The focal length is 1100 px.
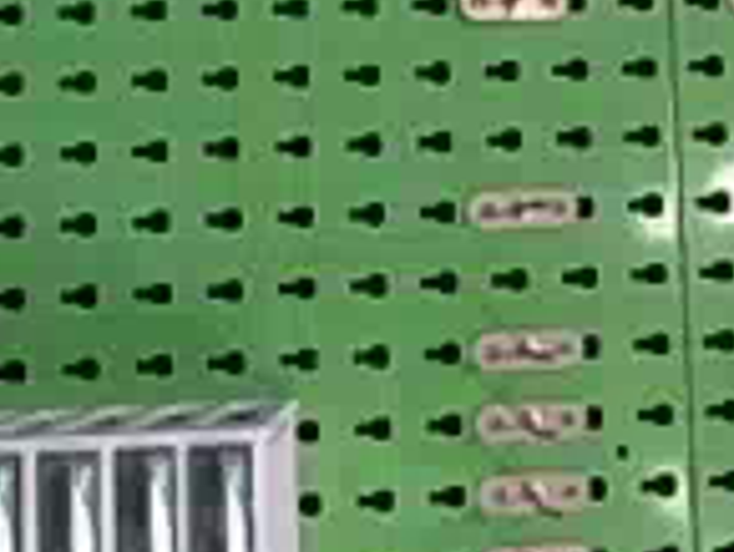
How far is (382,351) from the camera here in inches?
31.50

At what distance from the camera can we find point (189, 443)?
63.1 cm

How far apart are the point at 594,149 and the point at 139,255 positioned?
1.083 ft

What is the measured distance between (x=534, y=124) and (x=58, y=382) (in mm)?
378

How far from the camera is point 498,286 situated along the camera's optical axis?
0.791 m

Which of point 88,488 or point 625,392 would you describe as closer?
point 88,488

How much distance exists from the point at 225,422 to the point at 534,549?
24.7 centimetres

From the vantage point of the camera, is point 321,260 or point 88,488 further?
point 321,260

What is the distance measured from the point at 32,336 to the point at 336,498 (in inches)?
9.37

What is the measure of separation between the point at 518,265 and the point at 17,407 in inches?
14.17

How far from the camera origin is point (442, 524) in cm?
77.8

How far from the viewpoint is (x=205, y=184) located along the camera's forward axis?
785mm

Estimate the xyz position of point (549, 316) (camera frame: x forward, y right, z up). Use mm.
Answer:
(774, 131, -28)

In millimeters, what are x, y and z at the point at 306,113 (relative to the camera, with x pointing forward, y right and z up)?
(782, -41, 116)

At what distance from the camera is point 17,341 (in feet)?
2.601

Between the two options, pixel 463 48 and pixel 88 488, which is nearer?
pixel 88 488

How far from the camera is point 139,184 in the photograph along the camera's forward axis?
787mm

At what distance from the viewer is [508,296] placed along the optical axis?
2.541 feet

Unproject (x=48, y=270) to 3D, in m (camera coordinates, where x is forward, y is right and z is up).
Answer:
(0.791, -0.218, 0.005)

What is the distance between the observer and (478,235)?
77.6 centimetres

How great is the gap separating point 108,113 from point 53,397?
0.200m
